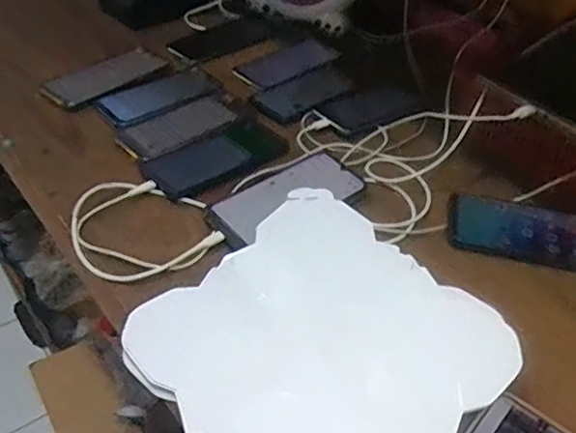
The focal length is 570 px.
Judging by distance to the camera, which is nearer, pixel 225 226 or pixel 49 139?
pixel 225 226

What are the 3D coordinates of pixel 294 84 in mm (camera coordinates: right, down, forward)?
(9, -190, 820)

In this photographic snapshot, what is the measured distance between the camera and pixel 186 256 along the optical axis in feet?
1.81

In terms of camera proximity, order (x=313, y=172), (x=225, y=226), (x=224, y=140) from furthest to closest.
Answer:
(x=224, y=140)
(x=313, y=172)
(x=225, y=226)

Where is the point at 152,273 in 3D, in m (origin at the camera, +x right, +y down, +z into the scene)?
(-0.128, 0.053, 0.536)

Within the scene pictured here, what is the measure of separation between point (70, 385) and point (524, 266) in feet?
2.51

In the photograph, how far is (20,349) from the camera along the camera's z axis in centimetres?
156.8

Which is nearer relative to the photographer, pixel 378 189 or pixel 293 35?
pixel 378 189

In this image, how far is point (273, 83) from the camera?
0.81 metres

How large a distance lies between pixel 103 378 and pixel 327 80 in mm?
641

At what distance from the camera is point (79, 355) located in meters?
0.97

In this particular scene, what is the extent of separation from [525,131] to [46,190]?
59.6 cm

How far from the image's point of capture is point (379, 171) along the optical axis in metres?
0.68

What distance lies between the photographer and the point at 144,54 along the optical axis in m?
0.86

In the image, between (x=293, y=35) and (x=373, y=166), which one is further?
(x=293, y=35)

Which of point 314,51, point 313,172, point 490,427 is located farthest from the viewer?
point 314,51

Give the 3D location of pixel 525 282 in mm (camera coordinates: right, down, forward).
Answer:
(236, 66, 567)

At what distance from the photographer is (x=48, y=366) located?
95.1 centimetres

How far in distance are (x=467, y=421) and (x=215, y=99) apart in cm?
50.9

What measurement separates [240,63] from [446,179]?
1.203 ft

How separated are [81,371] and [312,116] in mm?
605

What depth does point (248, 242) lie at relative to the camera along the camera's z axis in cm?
55.5

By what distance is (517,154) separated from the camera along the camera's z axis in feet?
2.21
